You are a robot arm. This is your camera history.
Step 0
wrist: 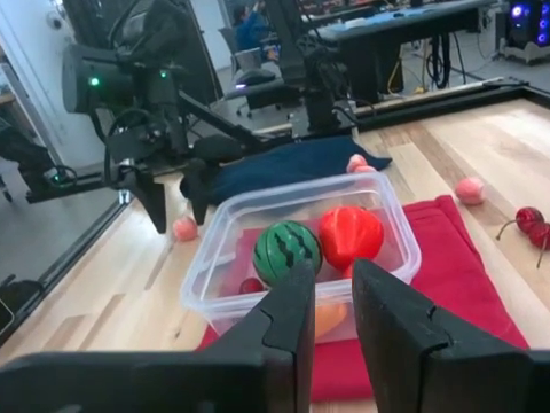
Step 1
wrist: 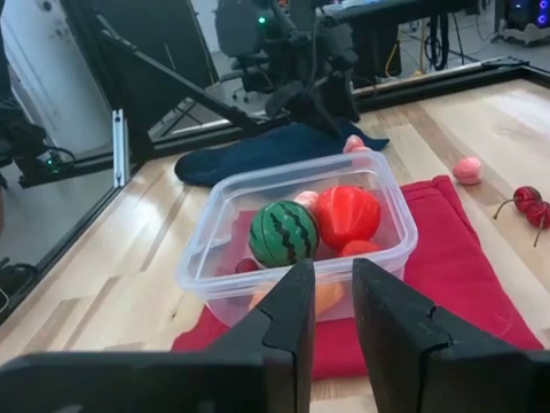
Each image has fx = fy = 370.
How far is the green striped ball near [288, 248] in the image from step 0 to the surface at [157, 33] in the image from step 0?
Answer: approx. 315 mm
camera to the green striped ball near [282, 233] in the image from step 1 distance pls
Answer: approx. 305 mm
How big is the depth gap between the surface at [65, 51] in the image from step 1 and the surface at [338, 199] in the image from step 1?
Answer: approx. 3129 mm
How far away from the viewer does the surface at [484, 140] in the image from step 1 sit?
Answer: approx. 469 mm
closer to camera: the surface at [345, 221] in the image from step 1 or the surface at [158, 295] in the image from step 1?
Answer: the surface at [345, 221] in the image from step 1
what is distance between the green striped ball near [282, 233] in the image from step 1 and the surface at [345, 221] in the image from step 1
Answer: approx. 56 mm
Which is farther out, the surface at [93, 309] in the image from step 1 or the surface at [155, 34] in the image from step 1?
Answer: the surface at [155, 34] in the image from step 1
